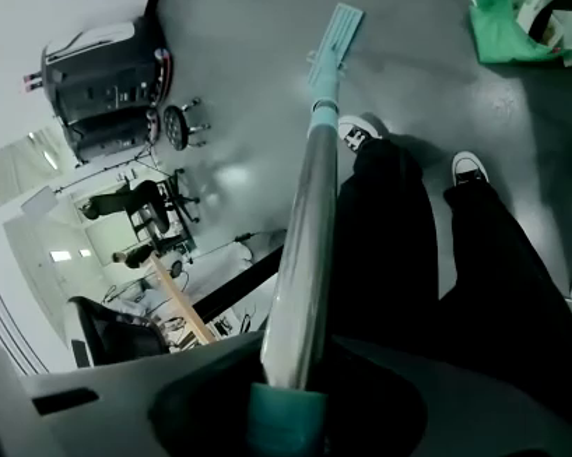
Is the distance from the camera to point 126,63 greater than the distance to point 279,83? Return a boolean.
True

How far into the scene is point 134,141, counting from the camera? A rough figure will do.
219 cm.

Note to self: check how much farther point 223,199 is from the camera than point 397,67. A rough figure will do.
124 cm.

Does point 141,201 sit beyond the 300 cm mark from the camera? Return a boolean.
False

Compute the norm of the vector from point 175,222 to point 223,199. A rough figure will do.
159 cm.

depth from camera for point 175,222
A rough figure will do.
293 cm.

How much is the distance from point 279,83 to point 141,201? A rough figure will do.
192 cm.

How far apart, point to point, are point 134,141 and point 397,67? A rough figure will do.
284 cm.

